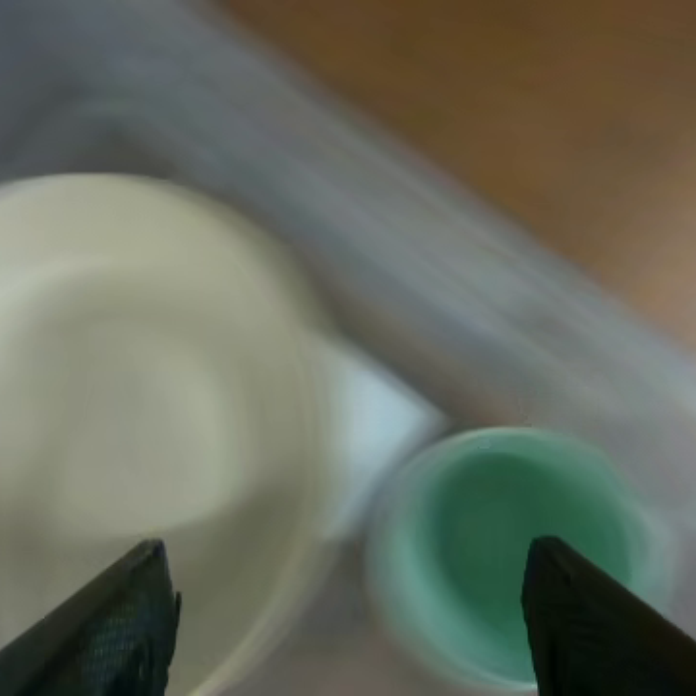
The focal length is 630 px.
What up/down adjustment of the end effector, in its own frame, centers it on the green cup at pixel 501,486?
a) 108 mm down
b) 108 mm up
a
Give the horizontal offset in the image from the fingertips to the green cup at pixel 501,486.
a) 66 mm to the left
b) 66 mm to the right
b
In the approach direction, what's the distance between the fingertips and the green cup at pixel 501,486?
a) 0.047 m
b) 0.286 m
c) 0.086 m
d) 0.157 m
d
